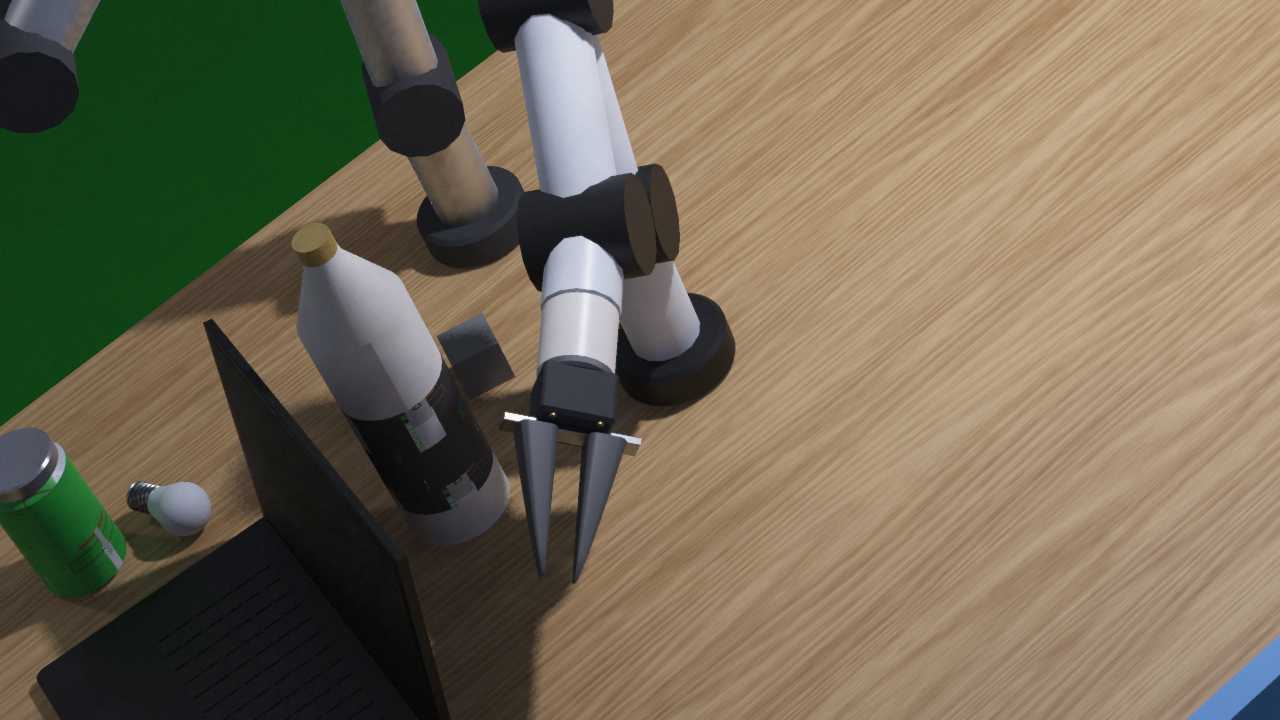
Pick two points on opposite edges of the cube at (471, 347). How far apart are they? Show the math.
True span ≈ 6.0 cm
Endpoints: (459, 324), (492, 388)
Span in pixels = √((492 − 459)² + (388 − 324)²) = 72 px
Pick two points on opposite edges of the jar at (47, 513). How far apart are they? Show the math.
True span ≈ 7.4 cm
Endpoints: (11, 539), (87, 485)
Span in pixels = √((87 − 11)² + (539 − 485)²) = 93 px
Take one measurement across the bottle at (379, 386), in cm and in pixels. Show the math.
True span ≈ 8.7 cm
Endpoints: (340, 408), (440, 354)
Span in pixels = √((440 − 340)² + (408 − 354)²) = 114 px
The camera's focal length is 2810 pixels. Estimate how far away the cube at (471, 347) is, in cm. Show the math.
Distance = focal length × true span / span in pixels = 2810 × 6.0 / 72 = 234.2 cm
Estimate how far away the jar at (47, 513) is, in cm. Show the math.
Distance = focal length × true span / span in pixels = 2810 × 7.4 / 93 = 223.6 cm
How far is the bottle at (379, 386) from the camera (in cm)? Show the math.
Distance = focal length × true span / span in pixels = 2810 × 8.7 / 114 = 214.4 cm
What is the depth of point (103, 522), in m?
2.320
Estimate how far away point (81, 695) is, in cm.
224.6
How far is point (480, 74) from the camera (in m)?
2.648
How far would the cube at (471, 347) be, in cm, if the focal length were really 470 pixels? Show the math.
Distance = focal length × true span / span in pixels = 470 × 6.0 / 72 = 39.2 cm
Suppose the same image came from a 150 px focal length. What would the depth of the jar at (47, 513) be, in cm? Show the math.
Distance = focal length × true span / span in pixels = 150 × 7.4 / 93 = 11.9 cm
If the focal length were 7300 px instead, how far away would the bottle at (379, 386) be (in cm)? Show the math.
Distance = focal length × true span / span in pixels = 7300 × 8.7 / 114 = 557.1 cm
